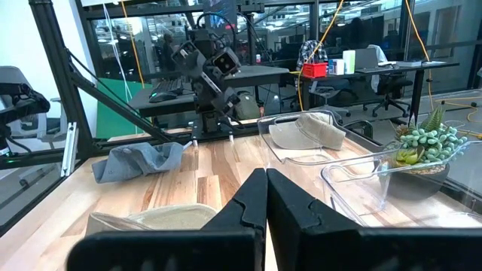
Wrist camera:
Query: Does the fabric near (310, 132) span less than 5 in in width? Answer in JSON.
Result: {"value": true}
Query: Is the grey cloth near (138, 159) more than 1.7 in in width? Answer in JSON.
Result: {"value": true}
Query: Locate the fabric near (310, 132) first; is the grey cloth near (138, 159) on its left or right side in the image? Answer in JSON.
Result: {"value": "left"}
